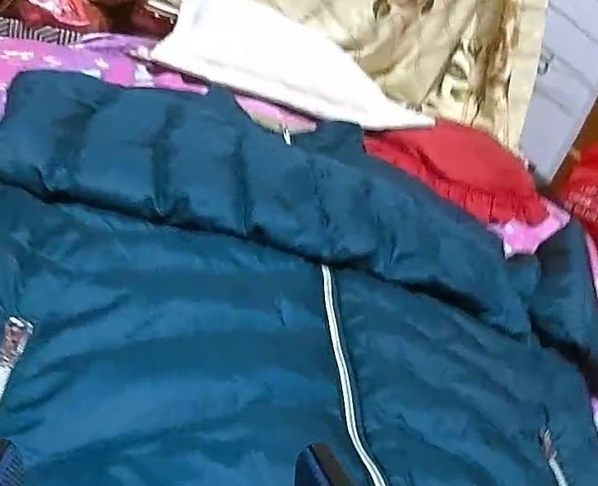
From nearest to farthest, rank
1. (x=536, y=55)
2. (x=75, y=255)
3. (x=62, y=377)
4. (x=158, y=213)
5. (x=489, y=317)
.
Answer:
(x=62, y=377) < (x=75, y=255) < (x=158, y=213) < (x=489, y=317) < (x=536, y=55)

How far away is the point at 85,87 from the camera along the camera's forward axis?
1.327ft

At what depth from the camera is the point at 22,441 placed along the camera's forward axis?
16.3 cm

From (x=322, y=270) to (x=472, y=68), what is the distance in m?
0.901

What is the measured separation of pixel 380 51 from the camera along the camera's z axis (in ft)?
3.350

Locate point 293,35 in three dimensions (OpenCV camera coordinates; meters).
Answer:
(0.008, -0.363, 0.845)

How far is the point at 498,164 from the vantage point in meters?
0.847

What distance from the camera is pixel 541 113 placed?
1.282 metres

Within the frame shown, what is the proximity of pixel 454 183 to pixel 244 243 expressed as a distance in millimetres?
499

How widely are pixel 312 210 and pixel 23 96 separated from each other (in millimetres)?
246

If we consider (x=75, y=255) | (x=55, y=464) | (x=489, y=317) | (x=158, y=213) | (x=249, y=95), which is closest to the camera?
(x=55, y=464)

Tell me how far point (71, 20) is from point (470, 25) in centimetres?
81.3

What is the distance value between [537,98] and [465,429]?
4.058 feet

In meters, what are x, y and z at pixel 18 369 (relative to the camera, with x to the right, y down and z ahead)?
(-0.120, 0.053, 0.189)

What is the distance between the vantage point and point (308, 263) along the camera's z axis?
0.343 metres

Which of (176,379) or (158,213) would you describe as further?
(158,213)

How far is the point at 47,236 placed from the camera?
0.878 feet

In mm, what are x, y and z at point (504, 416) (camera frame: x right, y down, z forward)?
(155, 114, 331)

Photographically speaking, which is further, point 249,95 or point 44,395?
point 249,95

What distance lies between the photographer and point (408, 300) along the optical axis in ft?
1.212

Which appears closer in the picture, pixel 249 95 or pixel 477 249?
pixel 477 249

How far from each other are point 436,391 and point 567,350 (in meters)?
0.203

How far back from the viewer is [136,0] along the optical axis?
81.6 centimetres
